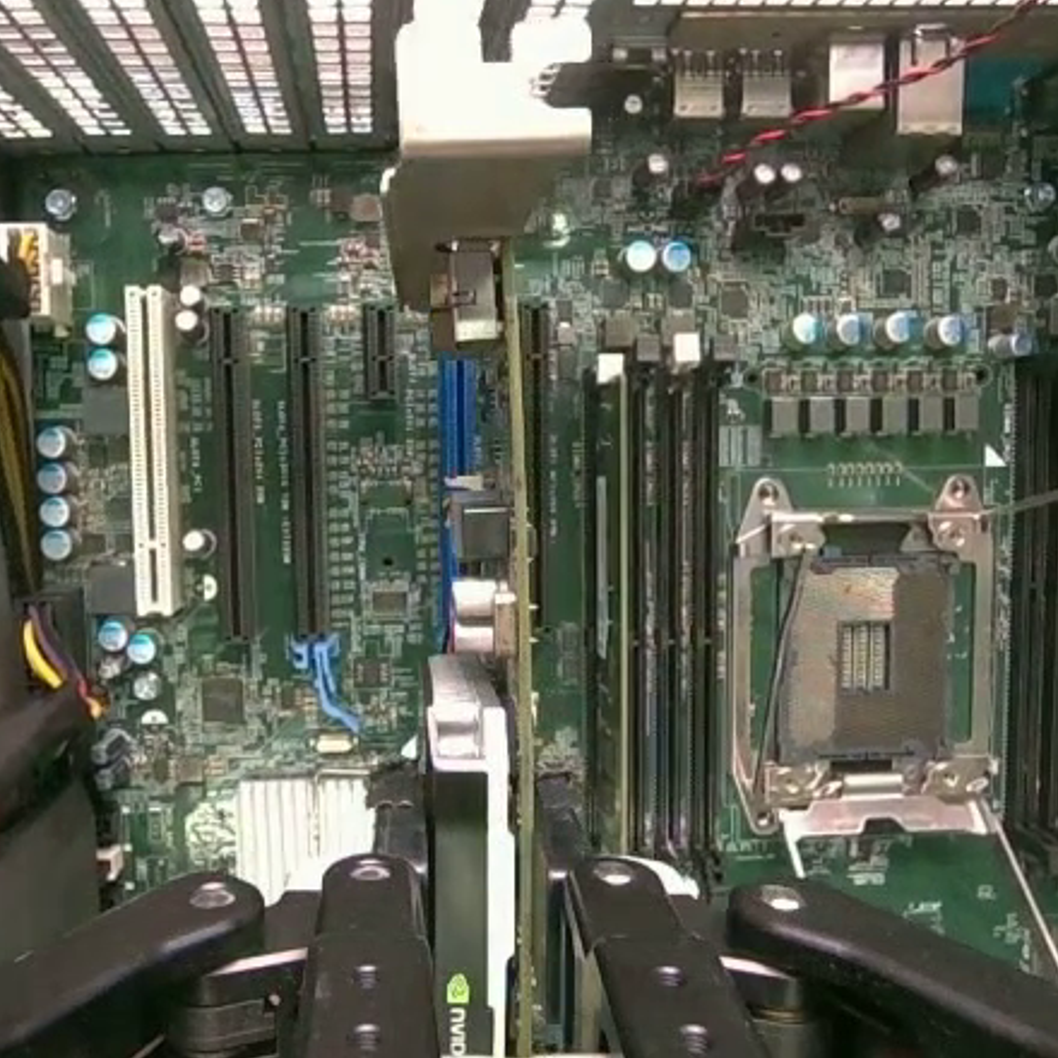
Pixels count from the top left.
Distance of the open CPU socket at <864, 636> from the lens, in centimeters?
Its depth is about 27 cm.

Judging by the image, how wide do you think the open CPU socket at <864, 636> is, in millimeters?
It measures about 79 mm.

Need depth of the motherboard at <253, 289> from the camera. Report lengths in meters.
Depth: 0.26 m.

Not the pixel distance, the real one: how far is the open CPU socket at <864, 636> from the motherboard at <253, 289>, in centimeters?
That's roughly 20 cm.

